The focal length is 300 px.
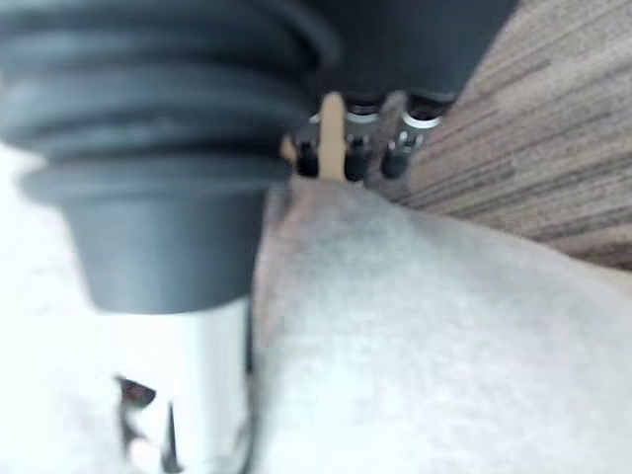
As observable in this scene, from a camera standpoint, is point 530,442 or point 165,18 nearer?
point 165,18

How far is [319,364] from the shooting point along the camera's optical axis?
0.072 meters

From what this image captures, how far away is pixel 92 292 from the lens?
0.051 metres

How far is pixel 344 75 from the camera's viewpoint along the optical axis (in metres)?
0.073

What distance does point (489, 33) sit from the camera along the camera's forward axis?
0.214ft

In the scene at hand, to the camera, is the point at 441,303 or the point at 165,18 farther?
the point at 441,303

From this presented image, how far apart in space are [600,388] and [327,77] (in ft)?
0.357

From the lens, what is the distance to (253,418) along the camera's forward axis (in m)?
0.070

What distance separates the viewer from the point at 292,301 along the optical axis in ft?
0.245

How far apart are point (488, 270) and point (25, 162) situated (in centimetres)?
18.2

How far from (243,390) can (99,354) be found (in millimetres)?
59

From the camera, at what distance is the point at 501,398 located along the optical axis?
0.084m

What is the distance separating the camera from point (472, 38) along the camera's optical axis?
66mm

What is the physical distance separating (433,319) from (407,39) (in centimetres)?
7.5

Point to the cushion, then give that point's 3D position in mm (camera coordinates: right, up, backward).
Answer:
(425, 336), at (35, -26, -89)

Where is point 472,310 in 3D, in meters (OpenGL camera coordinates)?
(0.052, -0.020, -0.095)

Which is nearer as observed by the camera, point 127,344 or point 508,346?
point 127,344

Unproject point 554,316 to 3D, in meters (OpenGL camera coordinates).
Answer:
(0.075, -0.021, -0.090)
